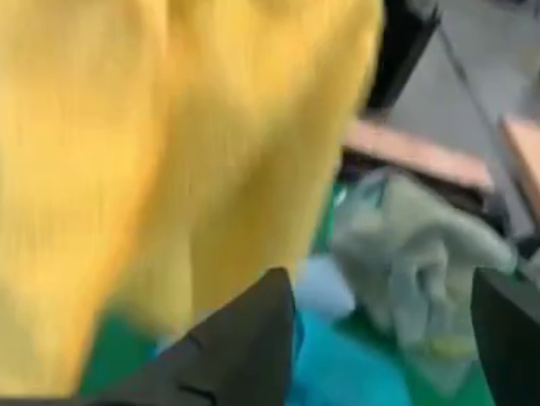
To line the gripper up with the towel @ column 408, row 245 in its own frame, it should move 6.1 cm right and 14.3 cm down.
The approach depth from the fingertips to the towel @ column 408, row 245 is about 35.1 cm.
